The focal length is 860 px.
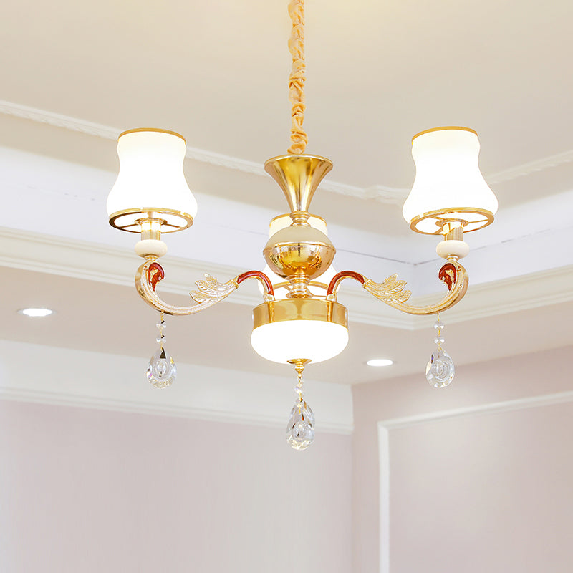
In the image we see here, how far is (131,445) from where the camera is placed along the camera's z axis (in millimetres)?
3441

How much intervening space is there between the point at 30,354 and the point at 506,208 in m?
1.84

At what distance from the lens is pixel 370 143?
2.37m

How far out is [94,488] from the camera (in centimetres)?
331

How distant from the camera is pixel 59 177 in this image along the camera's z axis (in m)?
2.52

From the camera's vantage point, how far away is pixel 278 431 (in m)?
3.82

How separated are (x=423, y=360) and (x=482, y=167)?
3.83ft

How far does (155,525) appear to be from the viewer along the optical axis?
3.41m

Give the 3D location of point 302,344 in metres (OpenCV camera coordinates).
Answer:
(0.02, 0.09, 1.29)

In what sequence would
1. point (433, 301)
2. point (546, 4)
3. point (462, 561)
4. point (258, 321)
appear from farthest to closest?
point (462, 561) → point (433, 301) → point (546, 4) → point (258, 321)

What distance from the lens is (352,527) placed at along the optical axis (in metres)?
3.88

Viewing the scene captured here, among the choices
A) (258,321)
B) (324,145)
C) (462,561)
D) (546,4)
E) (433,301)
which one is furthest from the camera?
(462,561)

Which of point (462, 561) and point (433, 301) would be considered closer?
point (433, 301)

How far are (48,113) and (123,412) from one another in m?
1.58

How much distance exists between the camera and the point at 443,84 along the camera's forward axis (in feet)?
6.72

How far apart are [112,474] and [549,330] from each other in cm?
175

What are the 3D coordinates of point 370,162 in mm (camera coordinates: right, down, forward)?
(245, -359, 2492)

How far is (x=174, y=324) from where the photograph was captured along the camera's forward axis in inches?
116

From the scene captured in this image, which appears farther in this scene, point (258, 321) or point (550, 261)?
point (550, 261)

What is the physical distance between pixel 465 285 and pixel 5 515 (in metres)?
2.38

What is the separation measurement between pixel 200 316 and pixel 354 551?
158 cm

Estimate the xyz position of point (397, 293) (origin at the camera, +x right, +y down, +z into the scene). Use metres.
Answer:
(0.18, 0.01, 1.36)
